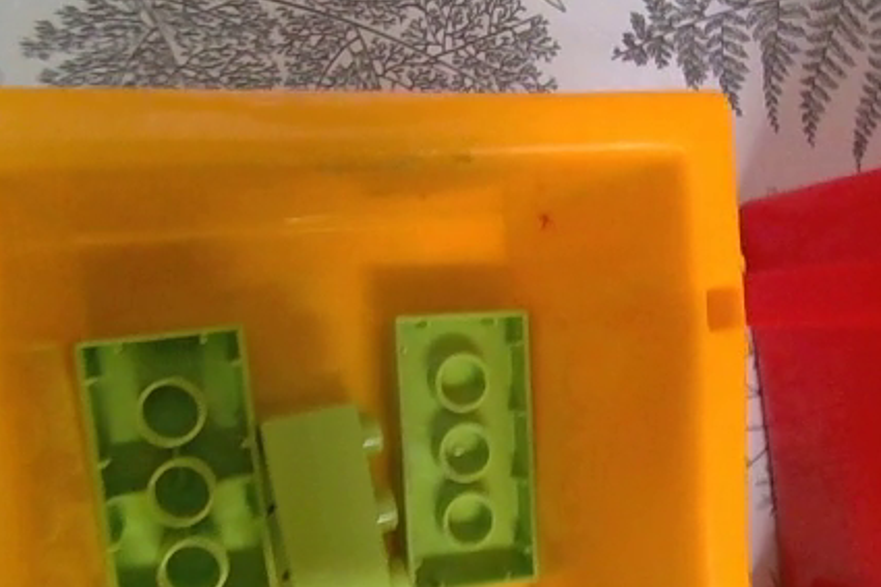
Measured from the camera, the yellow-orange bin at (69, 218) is 12.1 centimeters away.
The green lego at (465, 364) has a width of 3.0 centimeters.
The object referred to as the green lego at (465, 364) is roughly 6.2 centimeters long.
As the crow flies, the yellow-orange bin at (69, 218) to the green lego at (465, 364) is 9.1 centimeters.
